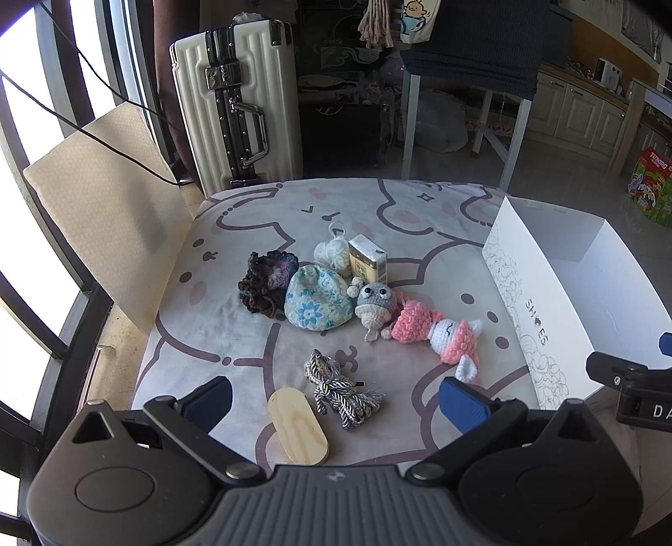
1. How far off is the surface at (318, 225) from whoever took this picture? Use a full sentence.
By my estimate, the surface at (318, 225) is 534 mm from the camera.
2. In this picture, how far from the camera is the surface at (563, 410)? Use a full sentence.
Measured from the camera, the surface at (563, 410) is 73 mm away.
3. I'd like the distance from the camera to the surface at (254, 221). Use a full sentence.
The distance from the camera to the surface at (254, 221) comes out to 552 mm.
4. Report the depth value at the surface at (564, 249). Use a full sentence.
The camera is separated from the surface at (564, 249) by 467 mm.
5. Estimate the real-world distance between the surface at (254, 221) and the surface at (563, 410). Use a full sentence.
From the surface at (254, 221) to the surface at (563, 410) it is 558 mm.
